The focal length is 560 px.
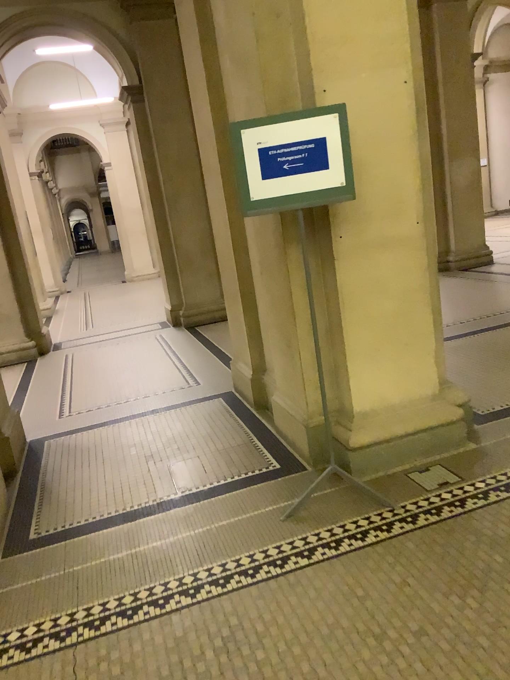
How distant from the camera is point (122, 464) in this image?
3.55 m

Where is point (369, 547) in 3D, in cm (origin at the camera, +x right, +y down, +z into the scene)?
(48, 89, 234)

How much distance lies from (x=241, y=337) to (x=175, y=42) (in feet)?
8.42

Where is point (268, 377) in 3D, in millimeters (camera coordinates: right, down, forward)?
(103, 318, 4008)

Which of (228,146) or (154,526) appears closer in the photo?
(154,526)

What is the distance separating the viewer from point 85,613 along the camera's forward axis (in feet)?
7.23

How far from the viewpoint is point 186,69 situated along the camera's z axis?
14.0 feet

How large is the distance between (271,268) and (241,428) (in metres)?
1.23

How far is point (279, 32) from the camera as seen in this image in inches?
104

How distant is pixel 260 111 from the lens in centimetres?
280

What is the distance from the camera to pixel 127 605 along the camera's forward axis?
221 cm

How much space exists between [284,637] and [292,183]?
5.84ft

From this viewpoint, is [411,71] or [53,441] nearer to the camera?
[411,71]

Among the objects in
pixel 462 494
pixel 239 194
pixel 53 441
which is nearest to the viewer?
pixel 462 494

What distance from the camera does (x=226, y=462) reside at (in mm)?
3389

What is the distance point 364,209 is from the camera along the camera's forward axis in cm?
282

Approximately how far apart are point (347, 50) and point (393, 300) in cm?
123

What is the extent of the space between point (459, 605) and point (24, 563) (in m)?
1.91

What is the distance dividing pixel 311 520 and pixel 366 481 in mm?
432

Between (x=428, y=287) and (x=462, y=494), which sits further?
(x=428, y=287)

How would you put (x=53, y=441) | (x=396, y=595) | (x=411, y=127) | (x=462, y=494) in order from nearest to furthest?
(x=396, y=595)
(x=462, y=494)
(x=411, y=127)
(x=53, y=441)

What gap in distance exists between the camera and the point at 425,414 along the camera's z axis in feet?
10.1

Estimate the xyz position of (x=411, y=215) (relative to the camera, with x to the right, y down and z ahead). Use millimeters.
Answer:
(817, -607, 2916)
